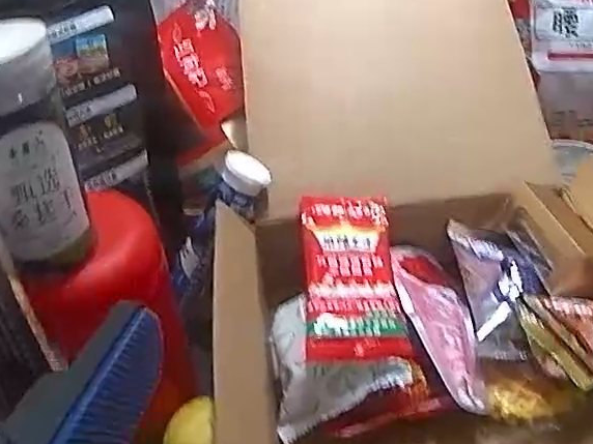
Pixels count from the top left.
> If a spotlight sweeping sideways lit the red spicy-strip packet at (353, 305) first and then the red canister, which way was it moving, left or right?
left
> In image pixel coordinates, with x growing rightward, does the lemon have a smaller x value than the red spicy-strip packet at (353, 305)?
yes
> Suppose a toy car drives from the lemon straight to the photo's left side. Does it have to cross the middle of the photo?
no
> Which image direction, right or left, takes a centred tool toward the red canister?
left
